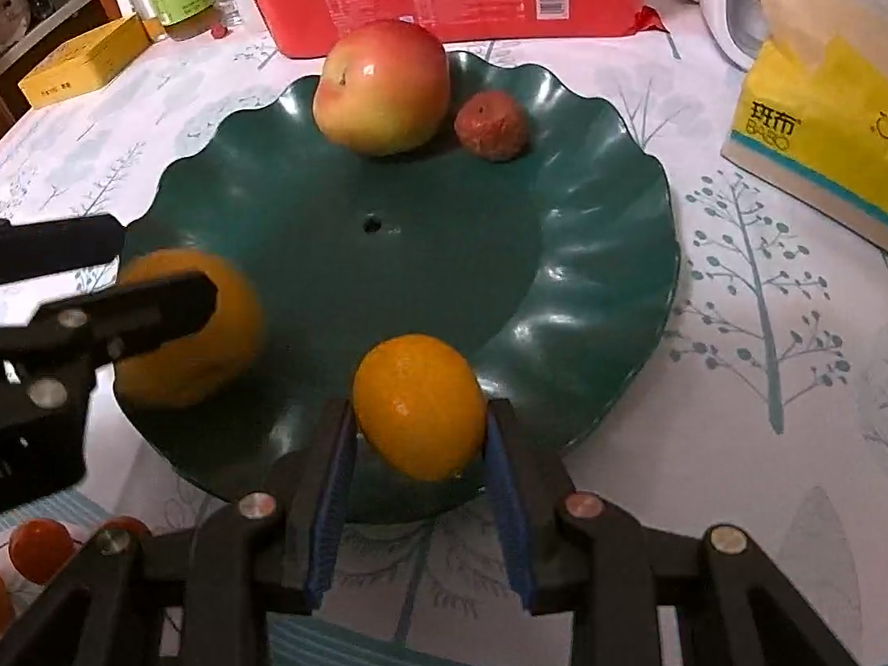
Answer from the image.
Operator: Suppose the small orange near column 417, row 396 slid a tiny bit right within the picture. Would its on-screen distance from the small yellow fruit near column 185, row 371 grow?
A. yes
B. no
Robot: A.
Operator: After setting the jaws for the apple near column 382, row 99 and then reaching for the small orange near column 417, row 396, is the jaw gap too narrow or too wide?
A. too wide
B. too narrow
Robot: A.
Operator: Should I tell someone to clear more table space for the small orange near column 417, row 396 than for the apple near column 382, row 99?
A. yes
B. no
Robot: B.
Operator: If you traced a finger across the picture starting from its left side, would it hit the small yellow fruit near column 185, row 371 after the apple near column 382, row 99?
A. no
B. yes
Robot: A.
